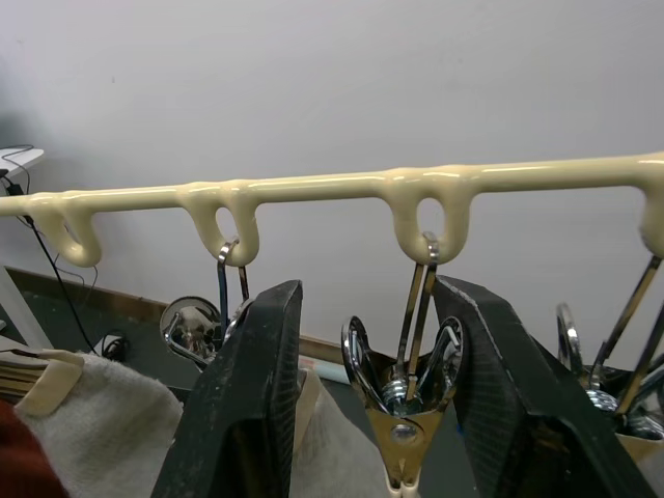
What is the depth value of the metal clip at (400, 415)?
Maybe 9.7 cm.
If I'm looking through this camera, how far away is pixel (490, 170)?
Close to 8.8 cm.
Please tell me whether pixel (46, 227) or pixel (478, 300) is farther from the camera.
I'd go with pixel (46, 227).
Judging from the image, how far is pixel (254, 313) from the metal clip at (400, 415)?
It comes to 4.6 cm.
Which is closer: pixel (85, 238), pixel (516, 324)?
Pixel (516, 324) sits closer.
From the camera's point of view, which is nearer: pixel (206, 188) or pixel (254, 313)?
Should be pixel (254, 313).
